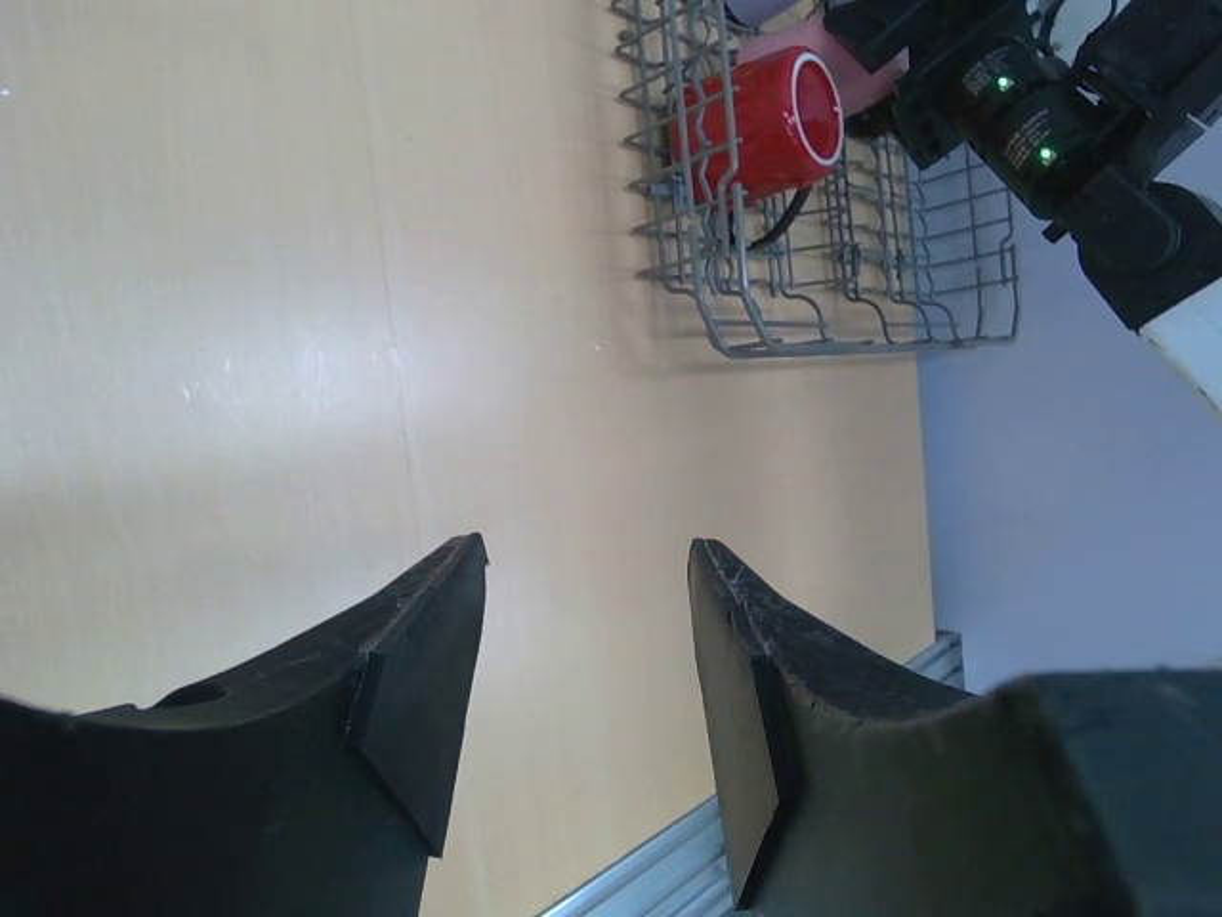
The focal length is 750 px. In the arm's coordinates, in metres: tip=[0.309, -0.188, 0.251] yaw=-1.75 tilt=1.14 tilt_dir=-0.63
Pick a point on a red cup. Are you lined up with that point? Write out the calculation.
Red cup: pixel (787, 100)
Where the gripper would land if it went straight down: (228, 537)
Gap right in the picture ≈ 0.276 m
Gap up in the picture ≈ 0.261 m
Picture right, in the arm's axes = (cos(yaw), sin(yaw)) = (cos(-1.75), sin(-1.75)) = (-0.178, -0.984)
Picture up, in the arm's axes = (-sin(yaw), cos(yaw)) = (0.984, -0.178)
Move = gap right × picture right + gap up × picture up = 0.276 × (-0.178, -0.984) + 0.261 × (0.984, -0.178) = (0.208, -0.318) m
Goal = tip + move = (0.309, -0.188) + (0.208, -0.318) = (0.517, -0.506) m
Length of the move = √(0.208² + (-0.318)²) = 0.380 m
Lined up (within 0.02 m)? 0.380 ≥ 0.02, so no
